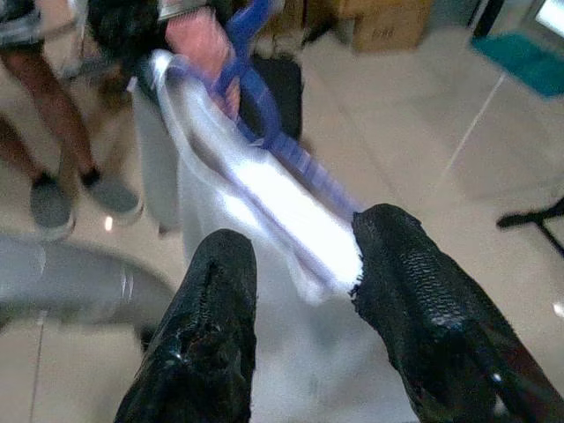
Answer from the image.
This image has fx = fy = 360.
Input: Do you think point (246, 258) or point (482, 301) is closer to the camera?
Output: point (482, 301)
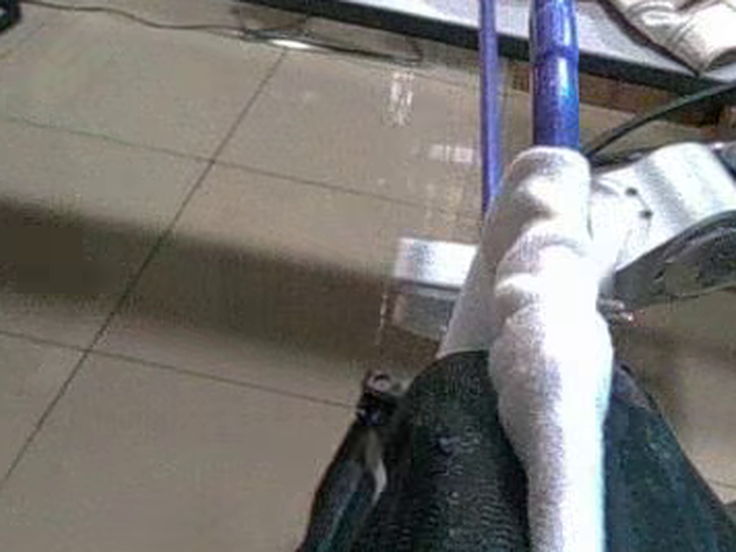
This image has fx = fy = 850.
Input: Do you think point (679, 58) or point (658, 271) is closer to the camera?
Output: point (658, 271)
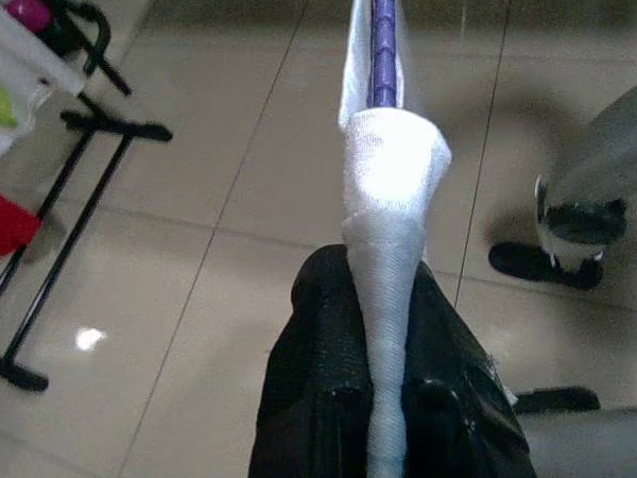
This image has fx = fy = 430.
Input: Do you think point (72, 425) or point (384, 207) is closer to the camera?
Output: point (384, 207)
